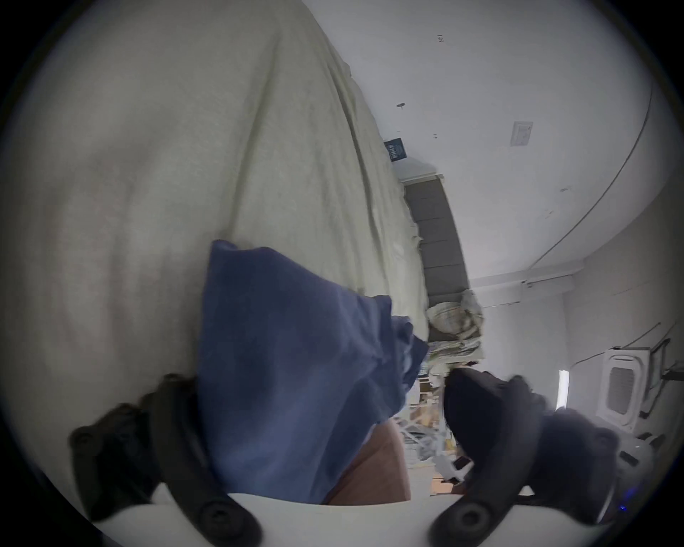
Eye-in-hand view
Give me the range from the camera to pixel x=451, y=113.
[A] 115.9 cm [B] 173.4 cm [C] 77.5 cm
C
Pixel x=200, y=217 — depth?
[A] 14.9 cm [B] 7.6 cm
B
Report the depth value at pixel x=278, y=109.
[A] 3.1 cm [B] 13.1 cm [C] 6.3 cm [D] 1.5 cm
B
